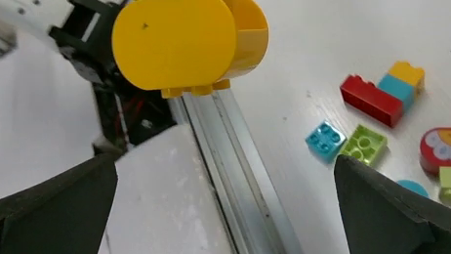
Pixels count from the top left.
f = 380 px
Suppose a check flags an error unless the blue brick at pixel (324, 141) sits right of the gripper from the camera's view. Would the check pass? yes
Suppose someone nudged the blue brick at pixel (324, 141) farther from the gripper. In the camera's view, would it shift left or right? right
